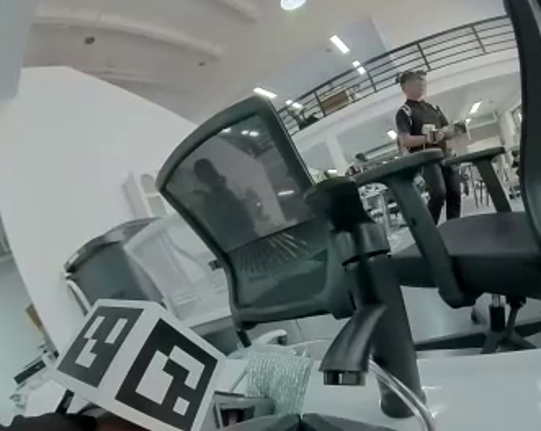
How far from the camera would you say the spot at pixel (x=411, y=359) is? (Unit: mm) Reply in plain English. Measured from the camera, the spot at pixel (x=411, y=359) is 159 mm away.
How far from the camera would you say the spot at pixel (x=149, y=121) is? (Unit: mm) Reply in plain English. Measured from the camera, the spot at pixel (x=149, y=121) is 3220 mm away.
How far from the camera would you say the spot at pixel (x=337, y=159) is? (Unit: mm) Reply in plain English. Measured from the camera, the spot at pixel (x=337, y=159) is 5404 mm away.
